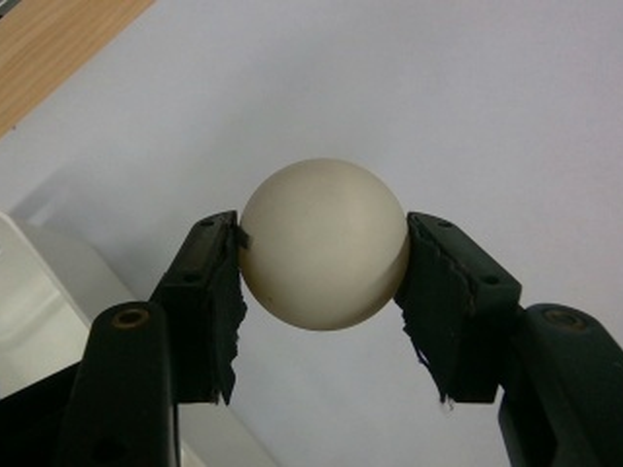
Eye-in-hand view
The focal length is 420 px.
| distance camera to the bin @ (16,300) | 266 mm |
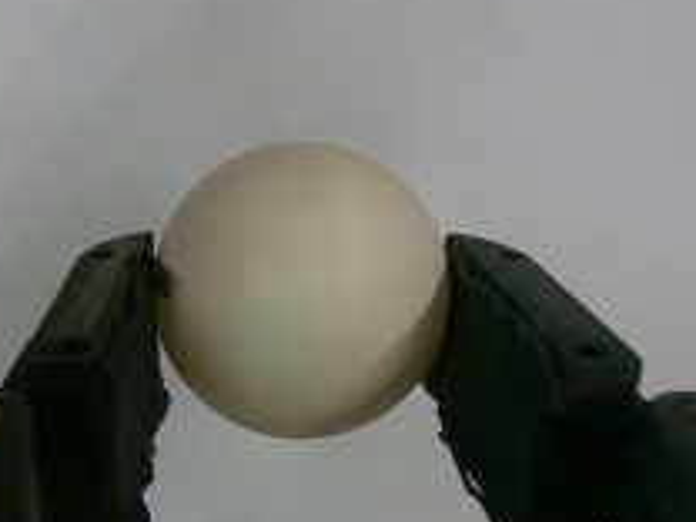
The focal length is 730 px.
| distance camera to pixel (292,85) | 239 mm |
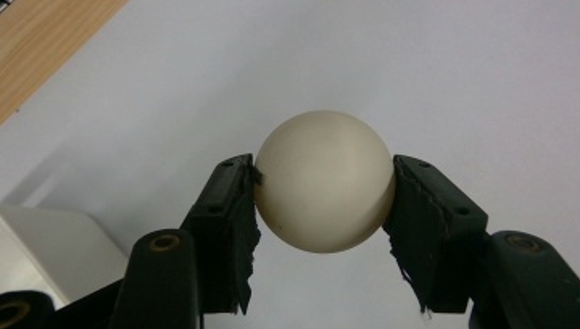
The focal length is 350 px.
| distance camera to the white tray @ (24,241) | 178 mm |
